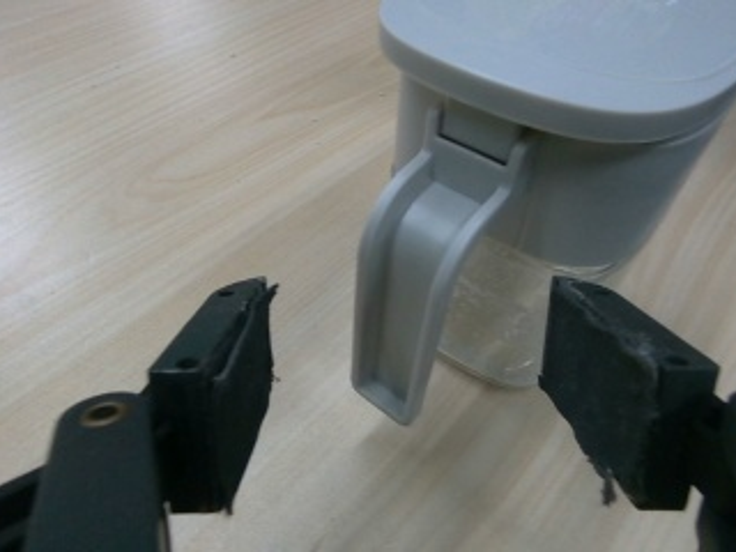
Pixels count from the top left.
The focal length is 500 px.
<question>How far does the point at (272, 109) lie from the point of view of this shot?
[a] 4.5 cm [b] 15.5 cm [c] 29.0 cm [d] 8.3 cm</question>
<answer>c</answer>
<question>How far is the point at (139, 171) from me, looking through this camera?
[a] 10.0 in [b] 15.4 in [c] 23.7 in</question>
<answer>a</answer>
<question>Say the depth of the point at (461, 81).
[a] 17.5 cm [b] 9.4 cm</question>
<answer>b</answer>
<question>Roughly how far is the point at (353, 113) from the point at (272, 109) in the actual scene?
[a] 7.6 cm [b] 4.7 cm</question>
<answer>b</answer>
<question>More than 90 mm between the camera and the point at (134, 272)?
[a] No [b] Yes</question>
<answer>b</answer>
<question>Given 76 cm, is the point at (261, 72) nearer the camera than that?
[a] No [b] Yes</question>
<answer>b</answer>
